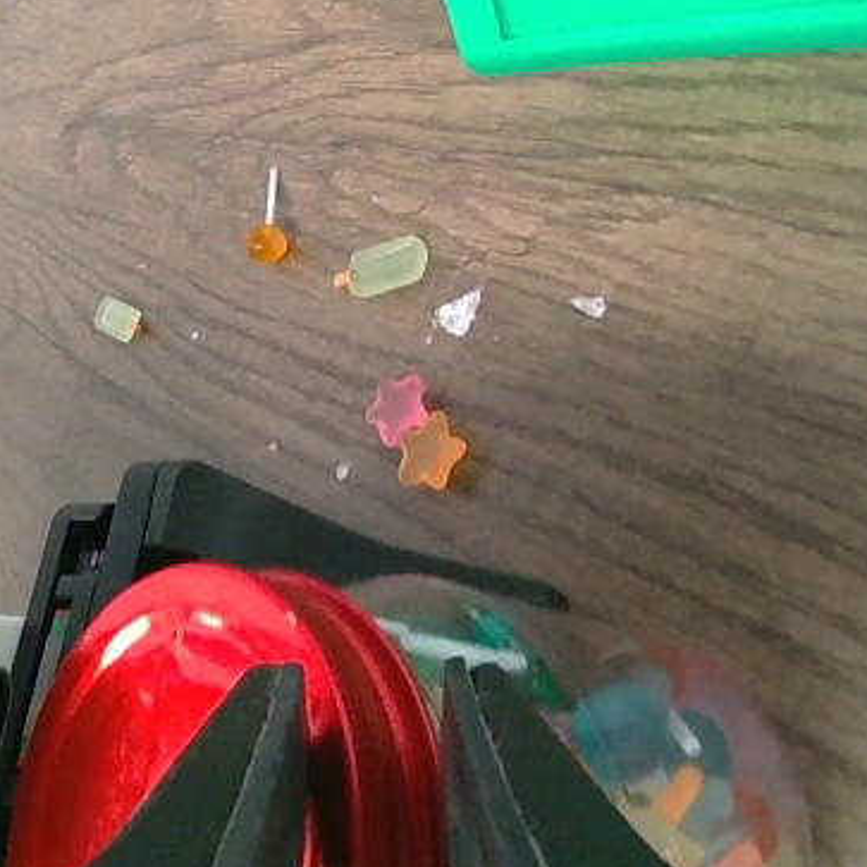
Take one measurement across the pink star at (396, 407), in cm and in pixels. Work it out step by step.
Physical size ≈ 2.0 cm
Edges: (374, 428), (424, 383)
Size in the image = √((424 - 374)² + (428 - 383)²) = 67 px
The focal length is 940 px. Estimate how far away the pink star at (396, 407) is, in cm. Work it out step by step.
Depth = focal length · physical size / size in the image = 940 · 2.0 / 67 = 28.1 cm
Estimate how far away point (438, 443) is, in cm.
25.9
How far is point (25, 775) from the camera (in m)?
0.125
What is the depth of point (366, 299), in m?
0.300
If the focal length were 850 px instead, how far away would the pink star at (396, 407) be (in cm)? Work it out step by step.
Depth = focal length · physical size / size in the image = 850 · 2.0 / 67 = 25.4 cm
